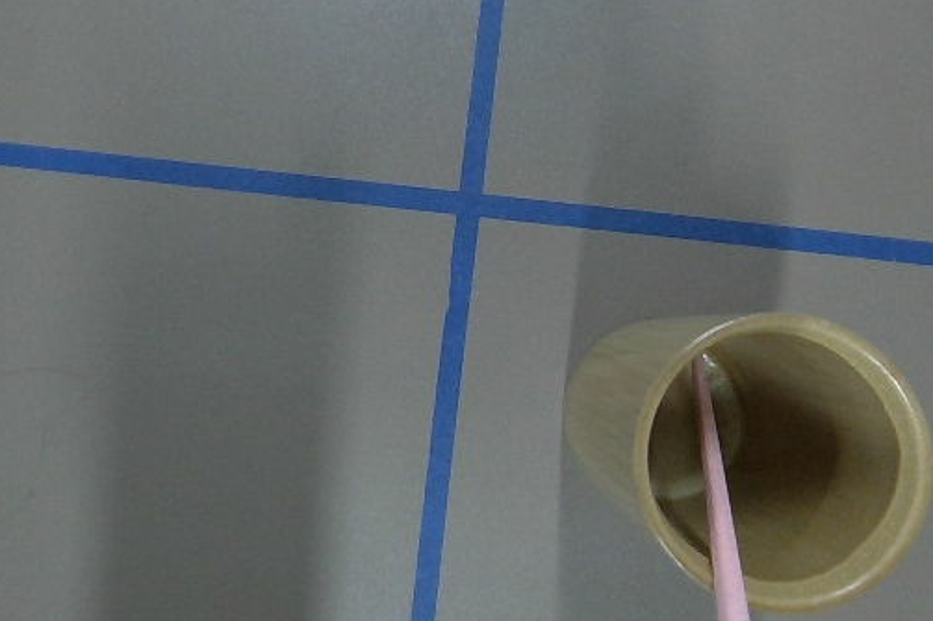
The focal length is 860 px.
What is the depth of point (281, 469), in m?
0.362
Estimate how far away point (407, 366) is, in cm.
36.3
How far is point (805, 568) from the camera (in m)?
0.245
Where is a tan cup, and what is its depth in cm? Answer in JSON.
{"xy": [826, 445], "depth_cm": 28.1}
